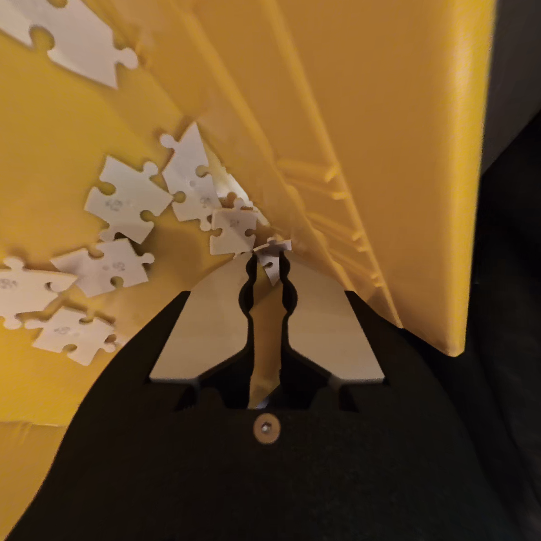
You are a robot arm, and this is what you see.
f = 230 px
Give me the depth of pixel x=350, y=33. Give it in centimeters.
approximately 3.0 centimetres

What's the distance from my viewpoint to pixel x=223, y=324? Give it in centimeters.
approximately 7.9 centimetres

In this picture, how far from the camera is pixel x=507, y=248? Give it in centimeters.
approximately 21.8 centimetres

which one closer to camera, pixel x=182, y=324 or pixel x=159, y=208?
pixel x=182, y=324

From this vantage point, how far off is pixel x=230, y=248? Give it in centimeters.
approximately 13.3 centimetres

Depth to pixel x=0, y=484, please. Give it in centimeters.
approximately 11.0 centimetres

